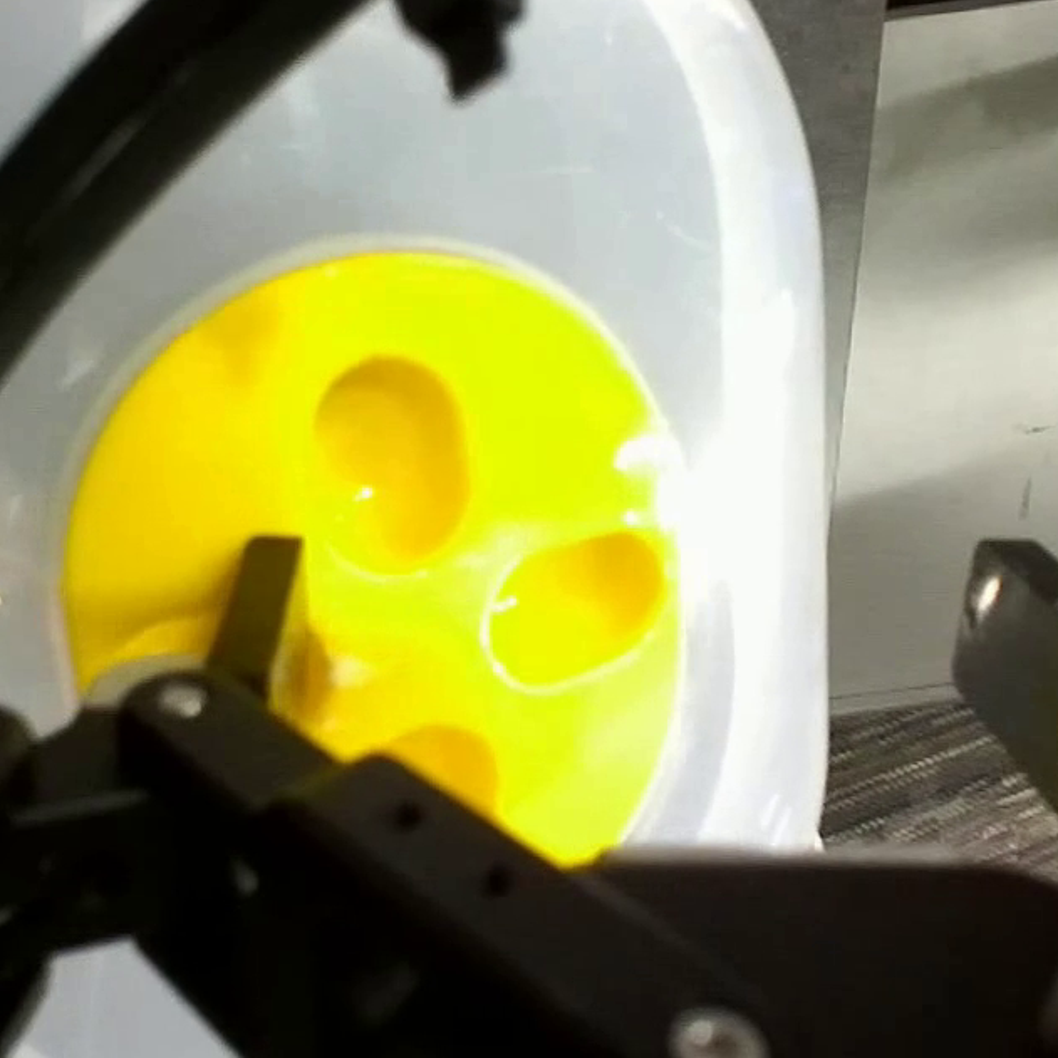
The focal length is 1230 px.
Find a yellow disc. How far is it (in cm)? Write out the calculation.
Location: (401, 414)
Opposite edges: (112, 411), (677, 618)
Span in pixels = √((677 - 112)² + (618 - 411)²) = 602 px
Physical span ≈ 8.9 cm
Depth = focal length × physical span / span in pixels = 1230 × 8.9 / 602 = 18.2 cm
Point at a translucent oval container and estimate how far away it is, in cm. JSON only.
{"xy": [609, 175], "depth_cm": 26.9}
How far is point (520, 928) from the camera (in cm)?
8.0
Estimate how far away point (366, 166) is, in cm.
24.9
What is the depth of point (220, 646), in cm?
12.6
